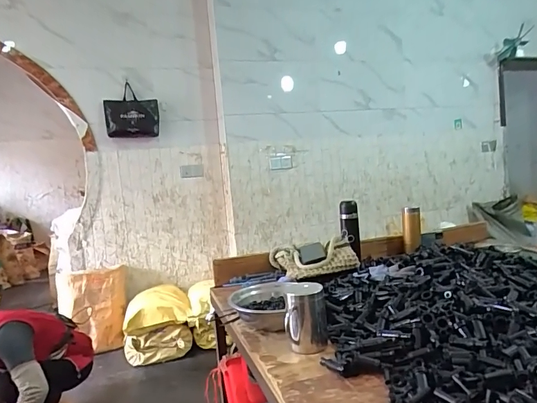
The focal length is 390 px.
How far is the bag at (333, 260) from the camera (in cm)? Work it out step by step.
Endpoints: (271, 265), (353, 250)
Actual size ≈ 26.6 cm
Apparent size = √((353 − 271)² + (265 − 250)²) = 83 px
Distance = focal length × actual size / apparent size = 390 × 26.6 / 83 = 125.0 cm
